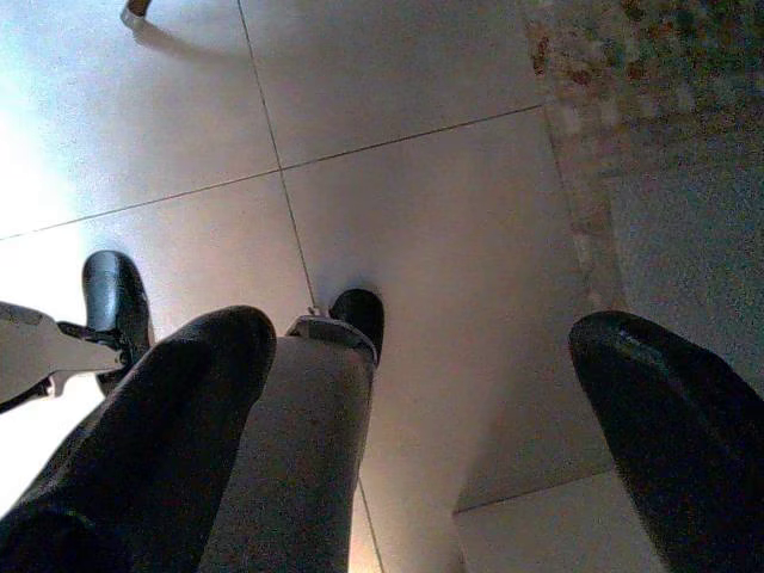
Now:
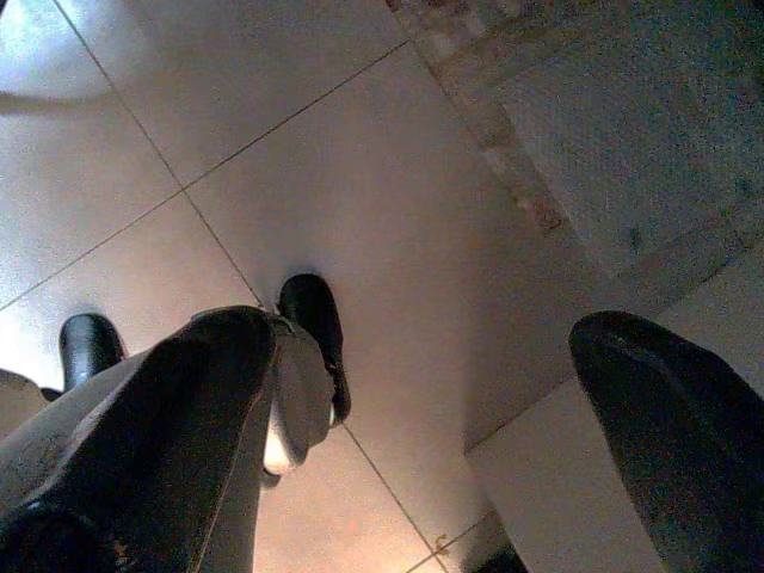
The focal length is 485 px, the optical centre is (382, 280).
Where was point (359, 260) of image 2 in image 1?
[420, 296]
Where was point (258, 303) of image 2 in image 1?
[311, 303]
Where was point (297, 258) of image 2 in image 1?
[363, 273]
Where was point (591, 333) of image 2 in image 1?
on the gripper
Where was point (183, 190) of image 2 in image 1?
[280, 170]
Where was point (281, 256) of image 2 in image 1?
[347, 265]
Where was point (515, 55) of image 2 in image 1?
[635, 154]
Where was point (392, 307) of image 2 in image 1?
[434, 350]
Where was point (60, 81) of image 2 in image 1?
[203, 31]
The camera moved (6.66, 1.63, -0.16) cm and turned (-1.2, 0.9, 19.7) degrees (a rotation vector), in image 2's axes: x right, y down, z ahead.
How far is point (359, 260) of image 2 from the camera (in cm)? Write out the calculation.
Match in image 1: (420, 296)
Lens distortion: small
Without the rotation = (420, 296) rotated by (1.2, -0.9, -19.7) degrees = (414, 274)
Disparity in x = 414 - 359 = 55 px
Pixels from centre = 414 - 382 = 32 px
Depth = (focal length × move right - pixels from centre × move ahead) / disparity = (485 × 6.66 - 32 × (-0.16)) / 55 = (3230.1 - (-5.12)) / 55 = 3235.22 / 55 = 58.8 cm
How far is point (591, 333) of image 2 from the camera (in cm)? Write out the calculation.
Match in image 1: it moves with the camera, so can't triangulate
Depth ≈ 9.1 cm
